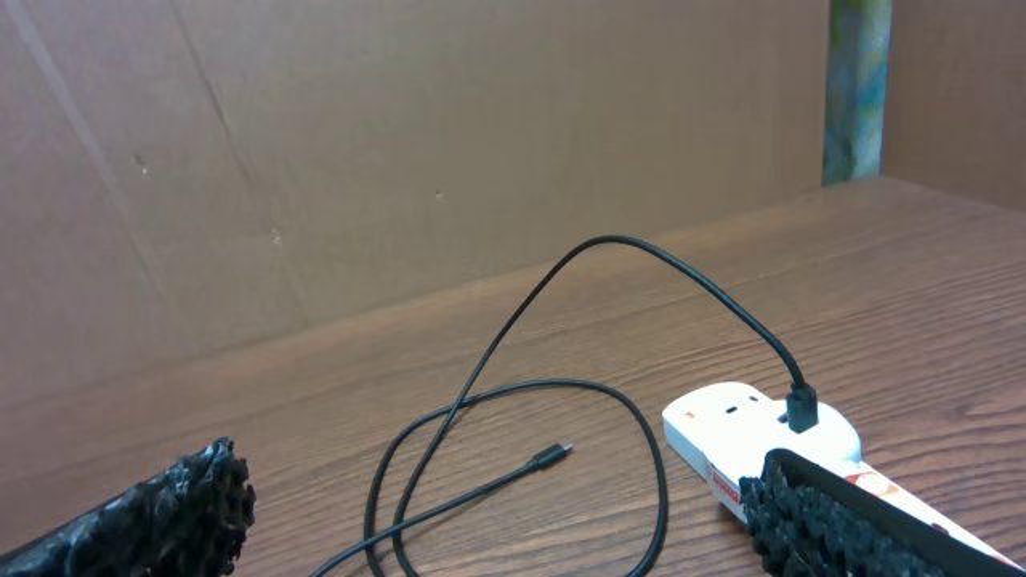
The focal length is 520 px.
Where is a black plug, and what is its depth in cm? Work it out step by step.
Position in the image: (803, 409)
Edges: (801, 387), (801, 431)
Size in the image = 431 - 387 = 44 px
Physical size ≈ 2.2 cm
Distance = focal length · physical size / size in the image = 520 · 2.2 / 44 = 26.0 cm
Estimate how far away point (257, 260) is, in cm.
59.4
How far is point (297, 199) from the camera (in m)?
0.575
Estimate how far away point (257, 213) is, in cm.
57.5
